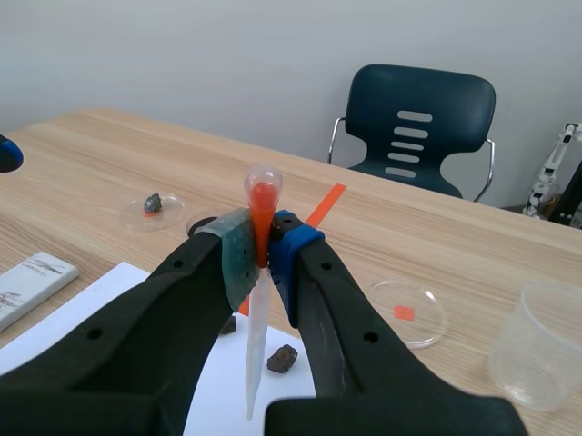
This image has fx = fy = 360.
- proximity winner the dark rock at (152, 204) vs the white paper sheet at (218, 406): The white paper sheet.
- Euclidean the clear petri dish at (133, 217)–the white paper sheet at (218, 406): 32.0 centimetres.
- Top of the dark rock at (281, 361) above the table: 2.2 centimetres.
